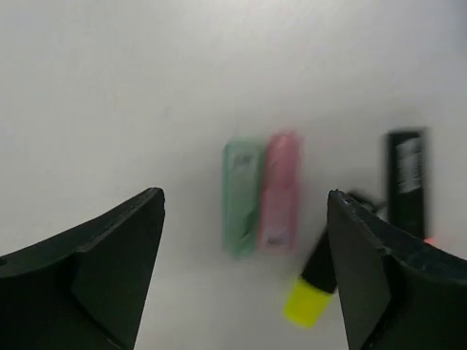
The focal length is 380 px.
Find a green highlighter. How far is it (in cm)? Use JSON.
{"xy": [244, 155], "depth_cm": 23.4}
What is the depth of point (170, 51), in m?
0.23
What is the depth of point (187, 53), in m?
0.23
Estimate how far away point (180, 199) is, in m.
0.26
